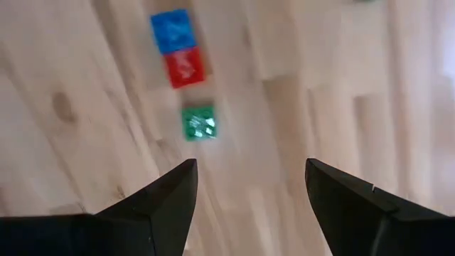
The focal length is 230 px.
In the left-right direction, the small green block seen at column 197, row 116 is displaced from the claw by 4.3 cm left.
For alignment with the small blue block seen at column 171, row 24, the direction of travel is left.
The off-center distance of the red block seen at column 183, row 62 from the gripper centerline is 5.4 cm left.
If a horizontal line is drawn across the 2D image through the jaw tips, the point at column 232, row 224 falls below it.
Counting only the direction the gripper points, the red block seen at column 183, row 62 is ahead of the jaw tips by 12.0 cm.
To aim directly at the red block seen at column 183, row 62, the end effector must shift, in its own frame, up.
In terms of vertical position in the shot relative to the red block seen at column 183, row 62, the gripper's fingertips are further down.
